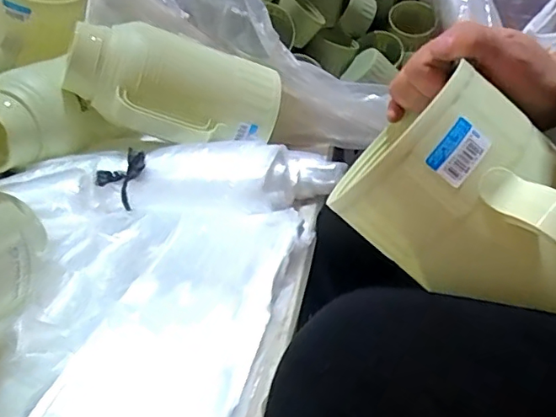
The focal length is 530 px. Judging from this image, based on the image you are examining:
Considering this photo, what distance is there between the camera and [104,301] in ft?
1.301

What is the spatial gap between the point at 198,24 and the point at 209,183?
12.13 inches

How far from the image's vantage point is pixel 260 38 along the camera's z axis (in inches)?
27.62

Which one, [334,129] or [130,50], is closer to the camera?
[130,50]

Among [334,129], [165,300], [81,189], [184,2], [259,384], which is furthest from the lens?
[334,129]

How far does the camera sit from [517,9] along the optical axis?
77.95 inches

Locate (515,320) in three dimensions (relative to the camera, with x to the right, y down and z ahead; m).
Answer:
(0.128, 0.060, 0.283)

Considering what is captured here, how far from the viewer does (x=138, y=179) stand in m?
0.570

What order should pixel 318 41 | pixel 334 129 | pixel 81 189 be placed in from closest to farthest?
1. pixel 81 189
2. pixel 334 129
3. pixel 318 41

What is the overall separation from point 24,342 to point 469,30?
1.150 feet

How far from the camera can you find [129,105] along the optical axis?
23.19 inches

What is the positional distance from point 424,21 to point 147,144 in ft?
2.052

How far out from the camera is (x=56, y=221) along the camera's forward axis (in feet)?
1.756

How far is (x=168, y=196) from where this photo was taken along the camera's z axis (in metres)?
0.541

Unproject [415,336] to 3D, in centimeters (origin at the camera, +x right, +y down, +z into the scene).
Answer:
(7.5, 7.0, 28.9)

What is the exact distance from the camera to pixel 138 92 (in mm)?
582

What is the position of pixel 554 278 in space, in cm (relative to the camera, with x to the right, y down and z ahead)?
(16.3, 4.1, 31.0)

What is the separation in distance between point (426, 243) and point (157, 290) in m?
0.212

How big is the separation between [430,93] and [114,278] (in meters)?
0.281

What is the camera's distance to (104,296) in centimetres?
40.4

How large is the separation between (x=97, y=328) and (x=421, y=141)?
9.72 inches

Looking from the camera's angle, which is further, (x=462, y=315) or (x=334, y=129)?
(x=334, y=129)

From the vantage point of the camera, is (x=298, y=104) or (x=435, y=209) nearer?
(x=435, y=209)
